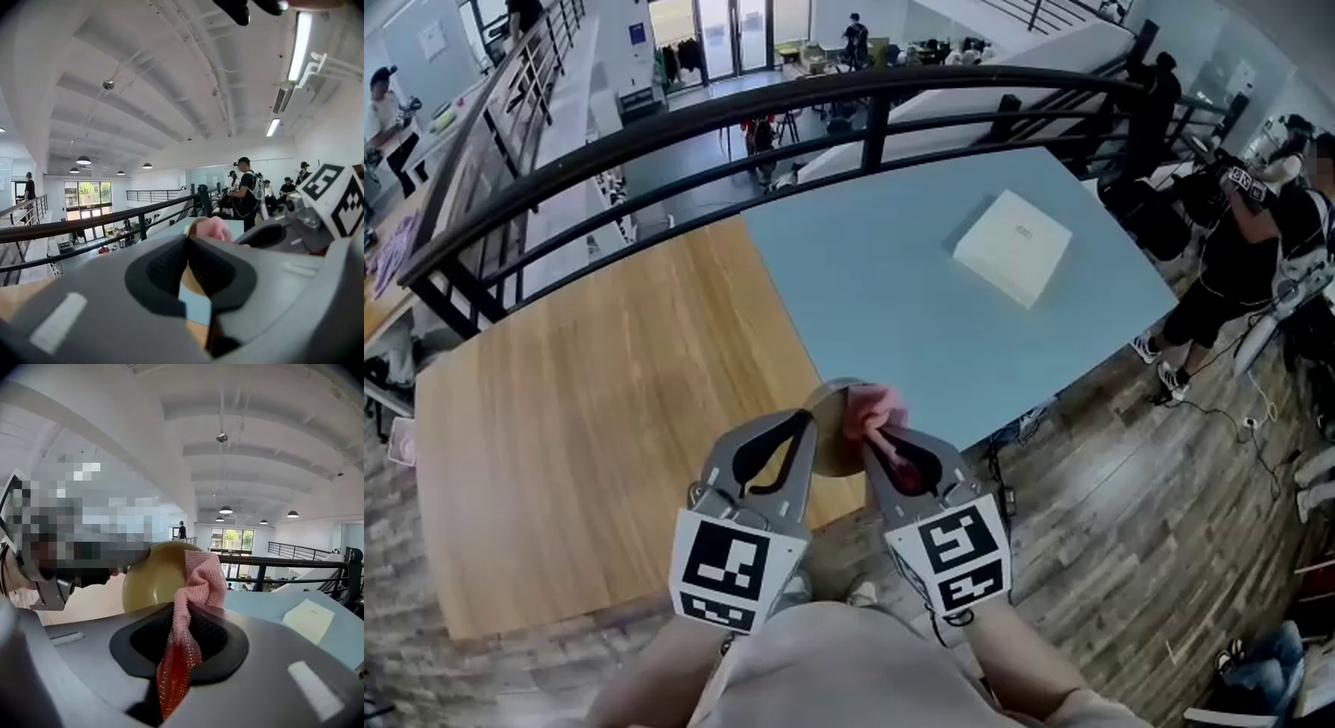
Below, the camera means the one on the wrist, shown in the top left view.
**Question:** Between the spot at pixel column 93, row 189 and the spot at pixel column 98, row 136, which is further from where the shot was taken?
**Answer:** spot at pixel column 93, row 189

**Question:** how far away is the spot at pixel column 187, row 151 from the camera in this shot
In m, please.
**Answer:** 5.84

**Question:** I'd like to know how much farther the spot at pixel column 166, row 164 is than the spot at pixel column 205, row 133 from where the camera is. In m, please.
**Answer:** 1.38

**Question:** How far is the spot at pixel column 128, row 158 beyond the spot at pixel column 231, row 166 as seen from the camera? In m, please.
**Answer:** 2.01

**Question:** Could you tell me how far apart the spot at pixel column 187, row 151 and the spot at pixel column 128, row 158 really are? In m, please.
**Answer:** 4.28

